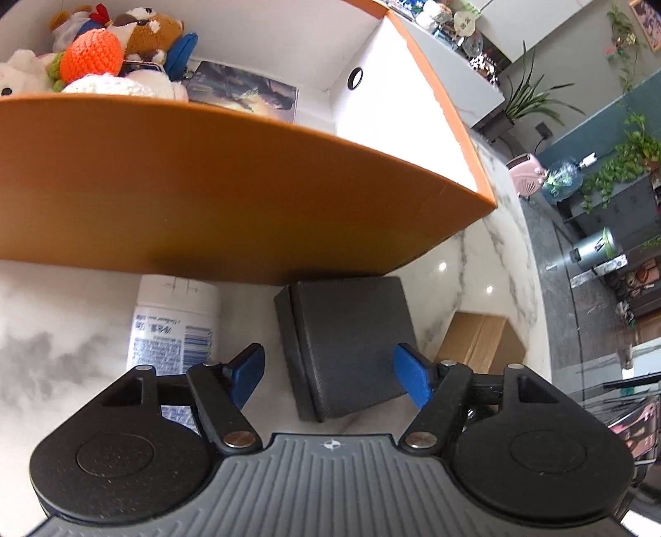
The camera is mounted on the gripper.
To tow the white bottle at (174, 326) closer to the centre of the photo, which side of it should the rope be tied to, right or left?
Right
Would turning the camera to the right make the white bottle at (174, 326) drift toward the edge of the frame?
Yes
